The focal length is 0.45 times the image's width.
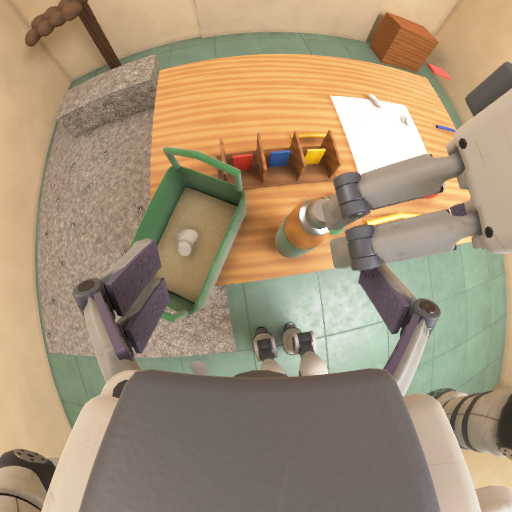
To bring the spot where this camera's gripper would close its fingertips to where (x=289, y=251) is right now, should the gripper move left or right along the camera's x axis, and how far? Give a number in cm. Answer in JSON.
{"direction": "right", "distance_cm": 6.7}

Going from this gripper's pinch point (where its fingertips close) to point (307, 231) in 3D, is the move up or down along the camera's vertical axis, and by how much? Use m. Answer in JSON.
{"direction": "up", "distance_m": 0.046}

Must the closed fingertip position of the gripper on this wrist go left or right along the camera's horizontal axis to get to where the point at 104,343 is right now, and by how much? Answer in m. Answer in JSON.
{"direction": "left", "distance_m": 0.047}

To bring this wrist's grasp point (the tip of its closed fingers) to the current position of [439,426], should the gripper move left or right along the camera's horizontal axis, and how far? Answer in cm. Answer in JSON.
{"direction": "right", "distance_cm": 3.2}

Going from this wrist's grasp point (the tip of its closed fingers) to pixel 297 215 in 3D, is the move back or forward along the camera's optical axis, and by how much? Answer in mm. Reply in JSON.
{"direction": "forward", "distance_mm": 228}

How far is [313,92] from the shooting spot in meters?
0.664

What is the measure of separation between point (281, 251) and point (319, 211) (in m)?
0.239

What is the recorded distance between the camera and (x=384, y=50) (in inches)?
56.42

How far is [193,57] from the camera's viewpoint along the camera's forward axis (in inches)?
59.88

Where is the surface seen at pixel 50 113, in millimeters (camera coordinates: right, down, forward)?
(-2073, -1437, 1325)

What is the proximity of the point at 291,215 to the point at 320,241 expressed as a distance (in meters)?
0.066

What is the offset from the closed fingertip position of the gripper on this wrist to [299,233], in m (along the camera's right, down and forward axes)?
(0.068, -0.046, 0.237)

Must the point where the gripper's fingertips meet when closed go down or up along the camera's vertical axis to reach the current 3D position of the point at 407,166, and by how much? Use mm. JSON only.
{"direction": "up", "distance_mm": 48}

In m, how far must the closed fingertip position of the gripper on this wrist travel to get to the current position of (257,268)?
0.464

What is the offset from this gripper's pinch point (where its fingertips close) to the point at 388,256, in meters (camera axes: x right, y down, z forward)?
(0.056, -0.009, -0.041)

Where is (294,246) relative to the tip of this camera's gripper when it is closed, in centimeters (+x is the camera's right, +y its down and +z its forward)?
(6.9, -2.7, 29.4)

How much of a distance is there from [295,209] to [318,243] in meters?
0.070

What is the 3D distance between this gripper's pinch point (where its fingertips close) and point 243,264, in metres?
0.466

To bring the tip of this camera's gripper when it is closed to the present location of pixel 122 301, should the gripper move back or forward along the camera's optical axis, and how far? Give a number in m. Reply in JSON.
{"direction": "back", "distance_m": 0.044}

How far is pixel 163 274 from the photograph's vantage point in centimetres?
57.5
